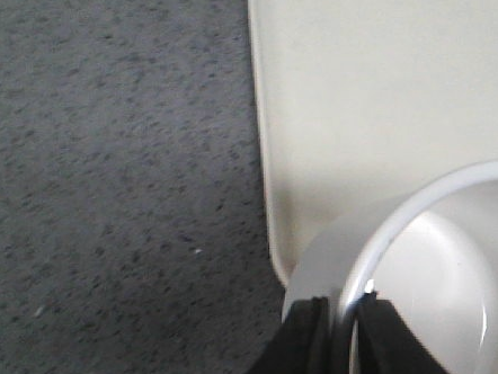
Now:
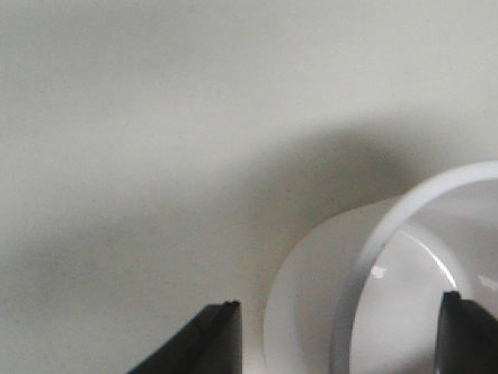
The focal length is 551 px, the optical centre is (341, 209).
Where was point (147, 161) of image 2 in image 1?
[394, 62]
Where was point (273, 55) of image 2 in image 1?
[464, 25]
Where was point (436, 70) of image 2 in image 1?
out of view
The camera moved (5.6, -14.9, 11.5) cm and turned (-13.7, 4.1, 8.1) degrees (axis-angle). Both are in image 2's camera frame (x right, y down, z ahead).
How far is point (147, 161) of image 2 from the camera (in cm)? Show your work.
Match in image 1: (394, 62)
Lens distortion: small
Corrected for the turn = (394, 62) rotated by (13.7, -4.1, -8.1) degrees = (324, -95)
Parallax in y = -95 - 161 = -256 px
Pixels from centre = -95 - 209 = -304 px
Depth = (focal length · move down - pixels from centre · move ahead) / parallax = (551 · (-14.9) - (-304) · 11.5) / (-256) = (-8209.9 - (-3496)) / (-256) = -4713.9 / (-256) = 18.4 cm
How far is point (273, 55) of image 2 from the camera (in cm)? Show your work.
Match in image 1: (464, 25)
Lens distortion: small
Corrected for the turn = (464, 25) rotated by (13.7, -4.1, -8.1) degrees = (396, -149)
Parallax in y = -149 - 55 = -204 px
Pixels from centre = -149 - 209 = -358 px
Depth = (focal length · move down - pixels from centre · move ahead) / parallax = (551 · (-14.9) - (-358) · 11.5) / (-204) = (-8209.9 - (-4117)) / (-204) = -4092.9 / (-204) = 20.1 cm
